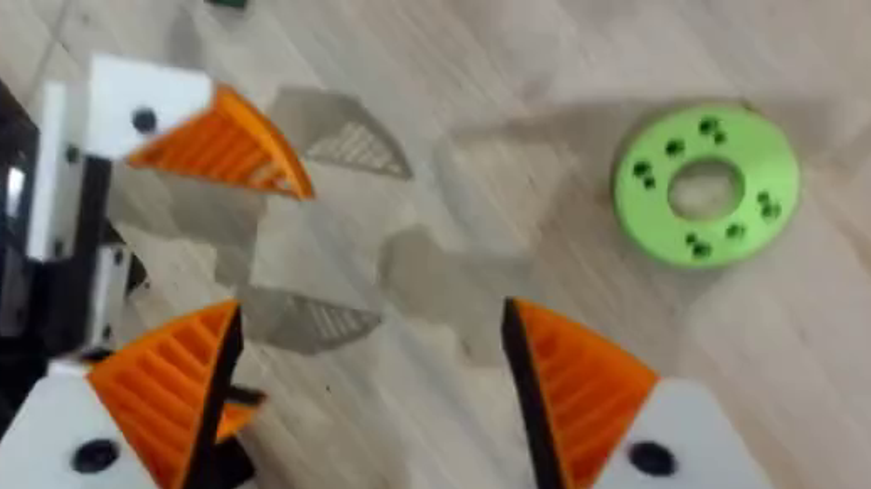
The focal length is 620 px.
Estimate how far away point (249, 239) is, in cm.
44.2
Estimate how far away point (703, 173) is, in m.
0.349
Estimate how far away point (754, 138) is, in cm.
32.4
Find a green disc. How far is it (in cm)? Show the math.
Position in the image: (712, 133)
Endpoints: (707, 106), (707, 266)
Size in the image = 266 − 106 = 160 px
True size ≈ 8.6 cm
Depth = focal length × true size / size in the image = 620 × 8.6 / 160 = 33.3 cm
